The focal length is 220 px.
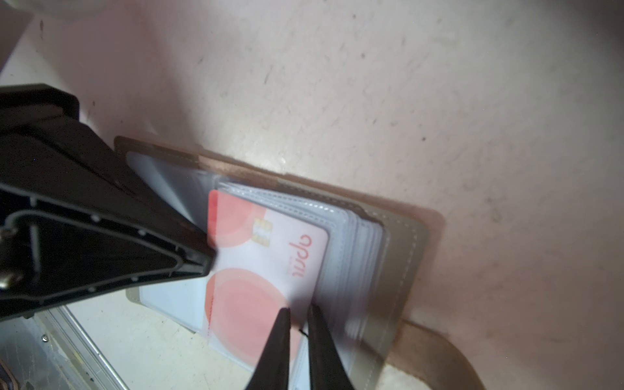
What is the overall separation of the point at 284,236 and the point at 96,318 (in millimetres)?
238

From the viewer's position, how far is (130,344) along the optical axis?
7.45 inches

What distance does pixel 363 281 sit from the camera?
0.082 meters

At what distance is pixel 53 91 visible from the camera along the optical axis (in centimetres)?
10.4

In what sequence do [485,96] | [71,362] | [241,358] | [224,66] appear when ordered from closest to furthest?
[485,96], [224,66], [241,358], [71,362]

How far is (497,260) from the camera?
6.9 centimetres

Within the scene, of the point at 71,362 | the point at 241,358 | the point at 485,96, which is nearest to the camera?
the point at 485,96

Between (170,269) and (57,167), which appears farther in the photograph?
(170,269)

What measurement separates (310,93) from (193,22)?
0.058 metres

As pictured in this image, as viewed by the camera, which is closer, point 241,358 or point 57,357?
point 241,358

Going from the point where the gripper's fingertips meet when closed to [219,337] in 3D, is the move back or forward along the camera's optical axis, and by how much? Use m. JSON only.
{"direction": "forward", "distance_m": 0.026}

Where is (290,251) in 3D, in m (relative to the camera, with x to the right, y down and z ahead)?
(-0.004, 0.022, 0.089)

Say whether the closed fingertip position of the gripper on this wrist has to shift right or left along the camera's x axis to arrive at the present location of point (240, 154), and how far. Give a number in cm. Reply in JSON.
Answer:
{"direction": "left", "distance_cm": 2.5}

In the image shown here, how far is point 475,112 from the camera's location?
62 millimetres

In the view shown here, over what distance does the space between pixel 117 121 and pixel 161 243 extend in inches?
3.12

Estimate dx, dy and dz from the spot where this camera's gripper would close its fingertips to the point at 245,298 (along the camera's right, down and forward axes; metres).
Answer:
(-0.025, -0.004, 0.011)

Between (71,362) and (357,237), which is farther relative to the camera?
(71,362)

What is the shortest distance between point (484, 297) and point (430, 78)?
0.227 feet

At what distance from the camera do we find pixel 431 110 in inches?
2.58

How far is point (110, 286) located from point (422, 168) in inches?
5.23

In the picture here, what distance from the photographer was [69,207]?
0.236 feet

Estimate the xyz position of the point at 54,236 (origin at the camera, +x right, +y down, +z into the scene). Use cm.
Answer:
(-9.9, 1.6, 8.8)

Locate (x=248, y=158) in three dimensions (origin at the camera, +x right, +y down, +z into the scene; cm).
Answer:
(-2.3, -1.5, 9.5)

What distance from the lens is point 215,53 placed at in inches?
3.46

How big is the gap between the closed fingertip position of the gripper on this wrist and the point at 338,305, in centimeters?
1.9

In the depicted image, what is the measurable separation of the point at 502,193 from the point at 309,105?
0.066 m

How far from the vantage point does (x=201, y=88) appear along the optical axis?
9.5 centimetres
